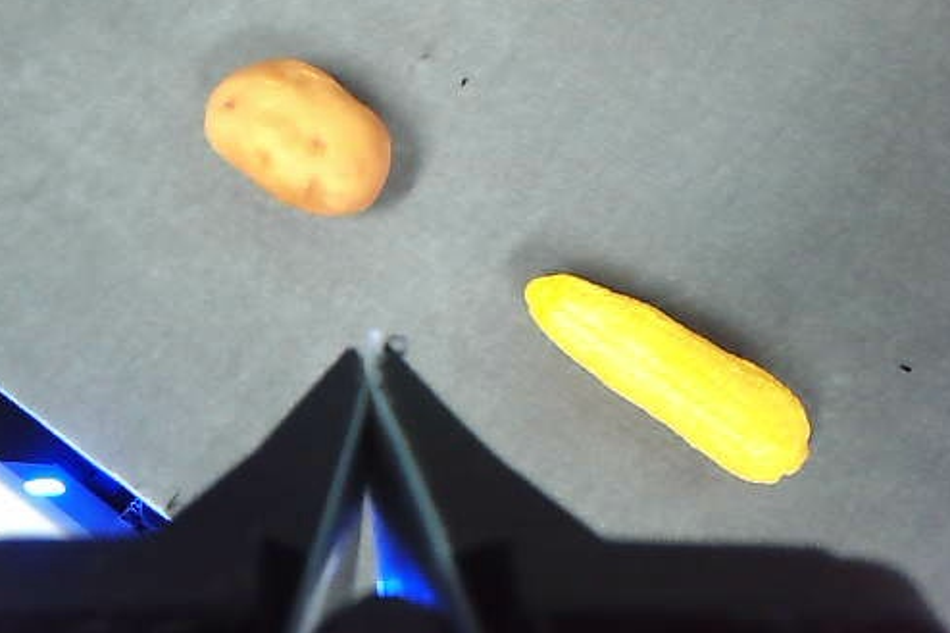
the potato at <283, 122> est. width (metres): 0.059
